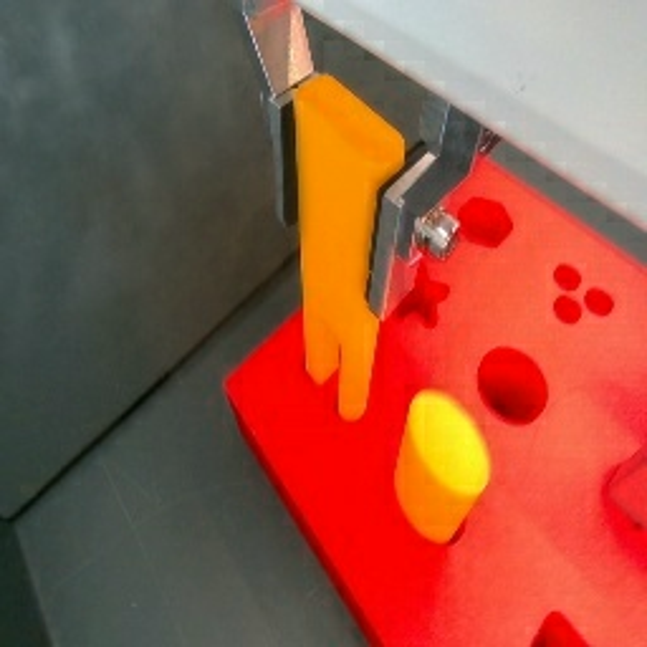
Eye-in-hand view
The estimated depth of the point at [39, 317] from the camera is 240 millimetres.
The depth at the point at [256, 39] is 113 millimetres.
Seen from the camera, the point at [370, 344] lies further off than the point at [425, 173] by about 59 millimetres.
Going straight from the point at [370, 344] to the point at [405, 532] covers 70 millimetres.
The distance from the point at [39, 317] to the point at [256, 39] is 207 millimetres.
Relative to the camera, the point at [405, 532] sits at a depth of 180 millimetres.
Between the point at [264, 238] and the point at [549, 473], the distance is 219 millimetres.
The distance between the lens and the point at [264, 238] is 307 millimetres.
